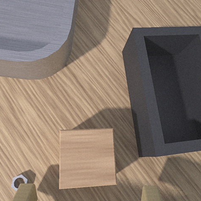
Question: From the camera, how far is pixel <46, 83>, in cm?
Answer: It's about 16.8 cm away.

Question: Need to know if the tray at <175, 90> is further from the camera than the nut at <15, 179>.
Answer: yes

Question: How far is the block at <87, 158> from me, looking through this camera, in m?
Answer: 0.124 m.

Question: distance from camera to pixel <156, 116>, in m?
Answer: Pixel <156, 116> sits about 0.134 m away.

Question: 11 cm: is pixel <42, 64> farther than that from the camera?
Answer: yes

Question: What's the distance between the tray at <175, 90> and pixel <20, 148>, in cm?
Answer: They're about 13.3 cm apart.

